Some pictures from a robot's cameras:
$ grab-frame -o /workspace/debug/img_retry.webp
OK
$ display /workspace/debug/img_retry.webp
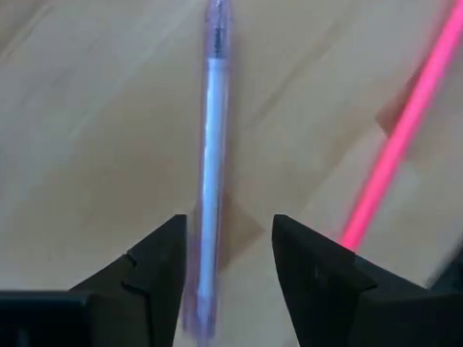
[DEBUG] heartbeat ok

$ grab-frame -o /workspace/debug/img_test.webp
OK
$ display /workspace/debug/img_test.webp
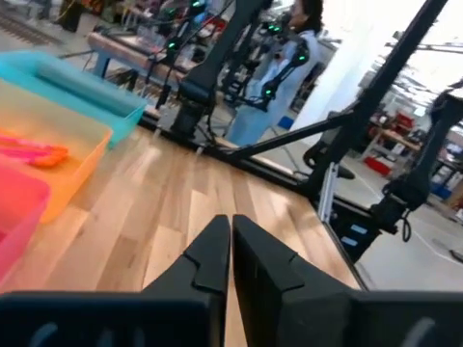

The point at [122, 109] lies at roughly 27 inches from the camera.
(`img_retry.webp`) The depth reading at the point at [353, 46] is 5 inches.
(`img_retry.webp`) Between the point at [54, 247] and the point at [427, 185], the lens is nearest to the point at [54, 247].
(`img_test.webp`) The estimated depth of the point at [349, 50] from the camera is 144 inches.
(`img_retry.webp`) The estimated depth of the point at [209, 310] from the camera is 5 inches.
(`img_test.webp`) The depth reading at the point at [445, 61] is 172 inches.
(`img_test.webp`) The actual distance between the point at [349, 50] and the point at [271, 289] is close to 161 inches.
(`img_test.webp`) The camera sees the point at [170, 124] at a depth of 29 inches.
